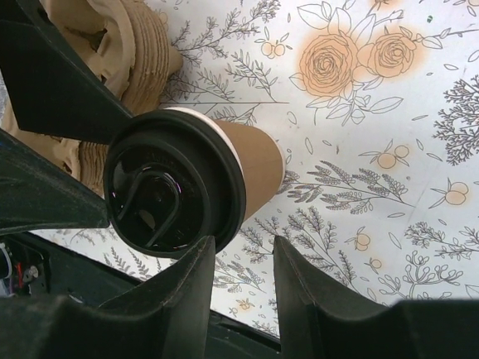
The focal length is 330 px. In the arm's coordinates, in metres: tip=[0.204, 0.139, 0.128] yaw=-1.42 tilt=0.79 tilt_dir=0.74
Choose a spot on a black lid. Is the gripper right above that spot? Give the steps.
Black lid: pixel (175, 190)
Spot straight below the gripper: (320, 196)
Gap right in the image ≈ -0.038 m
Gap up in the image ≈ 0.021 m
Image right, in the arm's axes = (cos(yaw), sin(yaw)) = (cos(-1.42), sin(-1.42)) = (0.150, -0.989)
Image up, in the arm's axes = (-sin(yaw), cos(yaw)) = (0.989, 0.150)
Move = gap right × image right + gap up × image up = -0.038 × (0.150, -0.989) + 0.021 × (0.989, 0.150) = (0.015, 0.041) m
Target = tip + move = (0.204, 0.139) + (0.015, 0.041) = (0.219, 0.180) m
Length of the move = √(0.015² + 0.041²) = 0.044 m
Lined up (within 0.02 m)? 0.044 ≥ 0.02, so no
